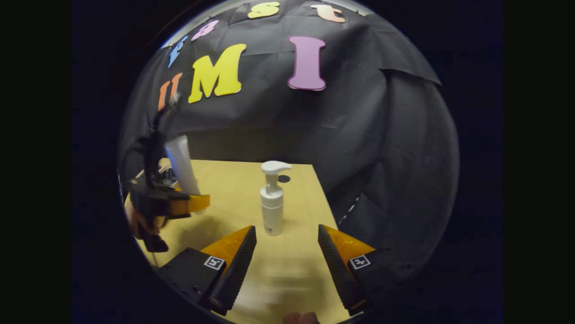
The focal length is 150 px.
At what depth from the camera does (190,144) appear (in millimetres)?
630

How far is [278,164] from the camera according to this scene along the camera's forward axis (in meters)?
0.23

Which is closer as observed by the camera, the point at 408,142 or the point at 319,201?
the point at 319,201

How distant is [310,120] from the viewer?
0.60 metres

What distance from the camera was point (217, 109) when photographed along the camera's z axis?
555 millimetres

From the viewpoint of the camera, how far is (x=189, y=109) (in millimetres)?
538

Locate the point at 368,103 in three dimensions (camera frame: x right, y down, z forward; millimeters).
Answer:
(408, -357, 580)

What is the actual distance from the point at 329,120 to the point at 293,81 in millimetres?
263

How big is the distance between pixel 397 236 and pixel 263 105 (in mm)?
1082

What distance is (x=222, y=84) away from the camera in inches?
19.60

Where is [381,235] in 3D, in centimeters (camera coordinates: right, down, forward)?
(60.6, 52.9, 67.2)

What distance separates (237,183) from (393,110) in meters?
0.91

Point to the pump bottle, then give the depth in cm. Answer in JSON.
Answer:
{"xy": [272, 202], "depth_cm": 25.5}

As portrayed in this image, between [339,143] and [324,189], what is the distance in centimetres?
31.7

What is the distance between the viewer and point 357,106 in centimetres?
58.8

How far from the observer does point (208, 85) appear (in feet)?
1.63

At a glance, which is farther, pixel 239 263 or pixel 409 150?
pixel 409 150

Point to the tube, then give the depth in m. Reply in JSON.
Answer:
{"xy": [182, 164], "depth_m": 0.187}

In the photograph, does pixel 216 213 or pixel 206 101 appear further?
pixel 206 101
